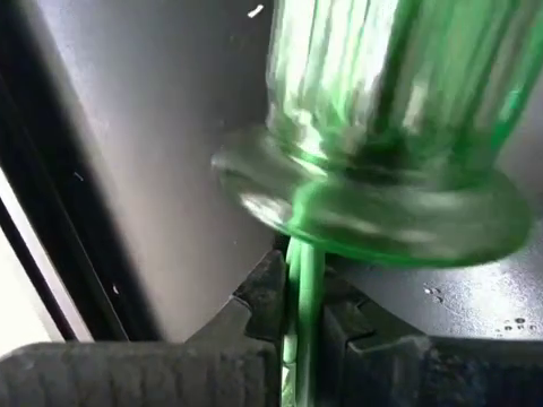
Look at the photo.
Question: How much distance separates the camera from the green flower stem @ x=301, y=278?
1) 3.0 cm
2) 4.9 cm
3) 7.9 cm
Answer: 3)

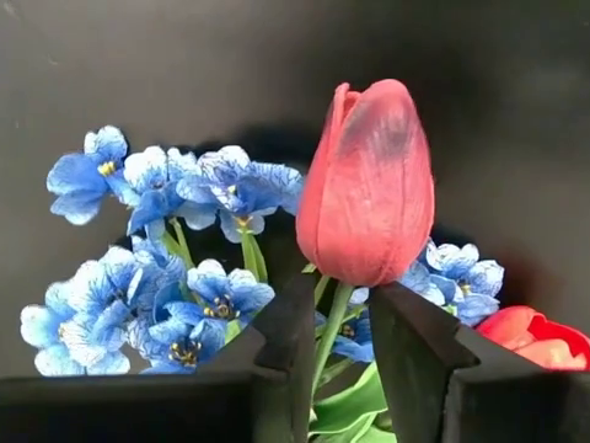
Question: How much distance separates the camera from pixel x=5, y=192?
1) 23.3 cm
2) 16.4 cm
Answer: 2)

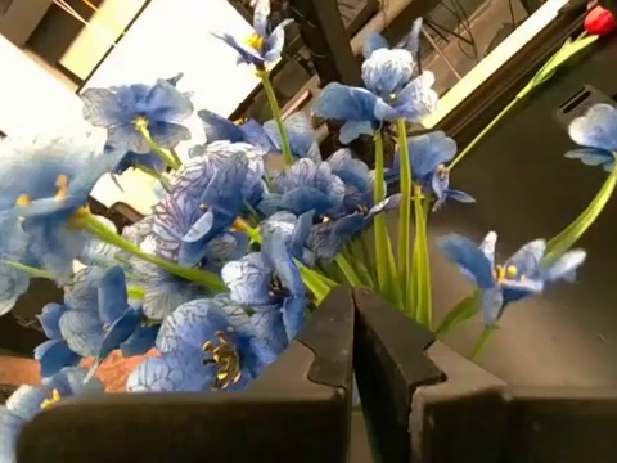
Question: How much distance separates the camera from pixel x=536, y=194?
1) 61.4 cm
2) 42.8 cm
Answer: 2)

